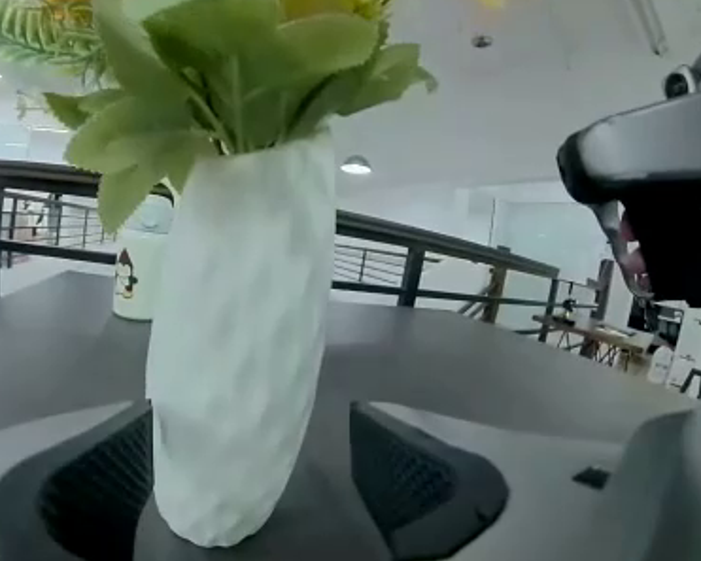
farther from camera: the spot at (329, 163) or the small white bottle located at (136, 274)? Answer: The small white bottle located at (136, 274) is further.
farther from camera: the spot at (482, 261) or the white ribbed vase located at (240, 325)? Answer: The spot at (482, 261) is further.
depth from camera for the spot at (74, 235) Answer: Somewhere near 3254 millimeters.
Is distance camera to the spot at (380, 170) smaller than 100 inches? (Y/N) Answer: N
